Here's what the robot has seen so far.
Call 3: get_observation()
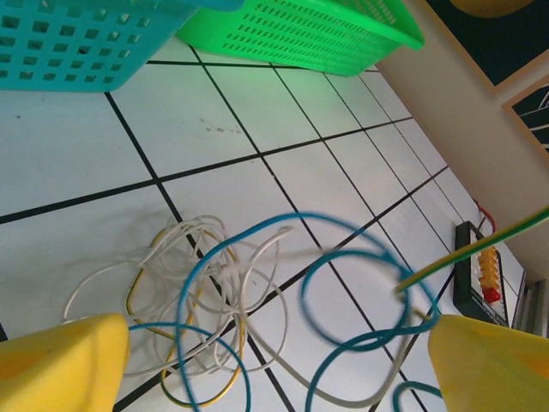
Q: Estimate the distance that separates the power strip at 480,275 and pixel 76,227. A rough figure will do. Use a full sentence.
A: As the crow flies, the power strip at 480,275 to pixel 76,227 is 0.40 m.
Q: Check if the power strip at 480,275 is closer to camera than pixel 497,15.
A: yes
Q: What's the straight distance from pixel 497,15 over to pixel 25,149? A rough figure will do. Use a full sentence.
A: Going straight from pixel 497,15 to pixel 25,149 covers 0.65 m.
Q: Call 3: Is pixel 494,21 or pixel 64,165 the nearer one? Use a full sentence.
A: In the comparison between pixel 494,21 and pixel 64,165, the closer to the camera is pixel 64,165.
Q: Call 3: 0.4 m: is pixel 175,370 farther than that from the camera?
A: no
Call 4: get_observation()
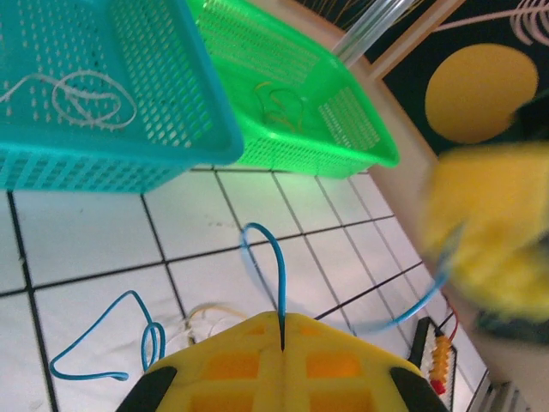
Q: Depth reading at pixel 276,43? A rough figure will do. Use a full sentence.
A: Pixel 276,43 is at a depth of 0.55 m.
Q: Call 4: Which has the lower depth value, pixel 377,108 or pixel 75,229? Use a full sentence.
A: Comparing pixel 377,108 and pixel 75,229, the smaller distance from the camera belongs to pixel 75,229.
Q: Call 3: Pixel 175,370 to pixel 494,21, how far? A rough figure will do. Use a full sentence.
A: A string stretched from pixel 175,370 to pixel 494,21 would measure 0.65 m.
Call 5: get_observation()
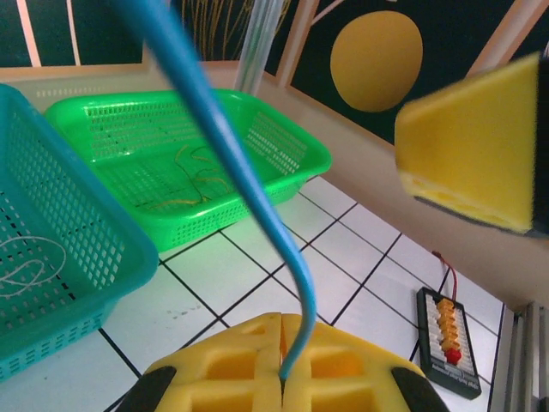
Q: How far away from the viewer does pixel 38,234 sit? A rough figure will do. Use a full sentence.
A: The distance from the camera to pixel 38,234 is 0.38 m.
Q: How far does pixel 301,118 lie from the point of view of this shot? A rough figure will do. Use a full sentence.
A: Looking through the camera, pixel 301,118 is about 0.76 m away.
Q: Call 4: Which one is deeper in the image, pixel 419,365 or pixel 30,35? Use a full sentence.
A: Seen from the camera, of pixel 30,35 and pixel 419,365 the further one is pixel 419,365.
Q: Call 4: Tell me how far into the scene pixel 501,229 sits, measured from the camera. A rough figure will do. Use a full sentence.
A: Measured from the camera, pixel 501,229 is 0.11 m away.
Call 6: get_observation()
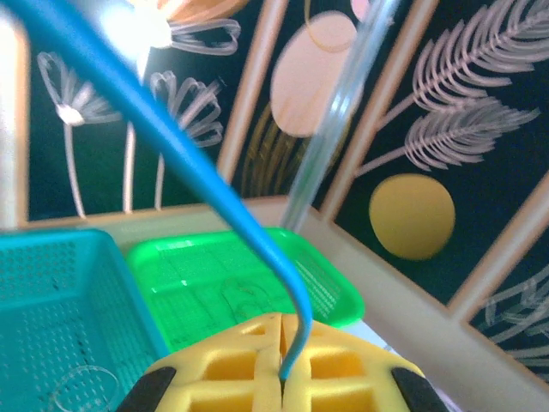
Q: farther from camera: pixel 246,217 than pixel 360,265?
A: no
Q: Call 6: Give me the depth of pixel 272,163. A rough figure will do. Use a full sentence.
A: Measured from the camera, pixel 272,163 is 0.76 m away.
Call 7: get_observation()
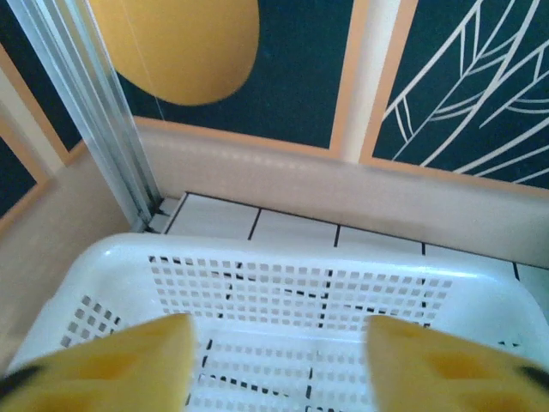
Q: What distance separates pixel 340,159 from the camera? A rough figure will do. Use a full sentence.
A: Seen from the camera, pixel 340,159 lies at a depth of 0.34 m.
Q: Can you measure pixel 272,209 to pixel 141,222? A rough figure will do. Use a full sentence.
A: The direct distance between pixel 272,209 and pixel 141,222 works out to 0.18 m.
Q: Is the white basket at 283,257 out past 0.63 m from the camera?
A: no
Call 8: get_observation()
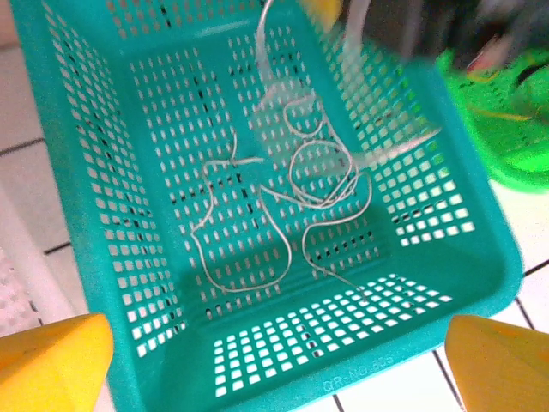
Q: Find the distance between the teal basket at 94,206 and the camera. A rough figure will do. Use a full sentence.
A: The estimated depth of the teal basket at 94,206 from the camera is 0.21 m.
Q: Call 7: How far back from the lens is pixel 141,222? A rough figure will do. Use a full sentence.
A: Relative to the camera, pixel 141,222 sits at a depth of 0.45 m.
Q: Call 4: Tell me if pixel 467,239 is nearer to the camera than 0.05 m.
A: no
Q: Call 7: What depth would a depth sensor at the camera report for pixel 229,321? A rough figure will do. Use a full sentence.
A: Pixel 229,321 sits 0.33 m from the camera.
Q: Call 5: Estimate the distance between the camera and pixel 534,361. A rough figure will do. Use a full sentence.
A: The scene depth at pixel 534,361 is 0.49 m.
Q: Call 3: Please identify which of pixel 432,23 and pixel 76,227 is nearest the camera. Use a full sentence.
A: Of pixel 432,23 and pixel 76,227, the lower depth value goes to pixel 76,227.
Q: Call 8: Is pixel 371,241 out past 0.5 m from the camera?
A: no
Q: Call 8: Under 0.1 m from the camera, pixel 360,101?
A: no
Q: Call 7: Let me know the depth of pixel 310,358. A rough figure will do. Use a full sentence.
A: Pixel 310,358 sits 0.31 m from the camera.
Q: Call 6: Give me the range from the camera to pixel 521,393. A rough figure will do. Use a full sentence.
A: The distance from the camera to pixel 521,393 is 0.59 m.
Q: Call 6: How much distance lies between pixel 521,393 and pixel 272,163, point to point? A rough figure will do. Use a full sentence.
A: Between pixel 521,393 and pixel 272,163, the distance is 0.63 m.
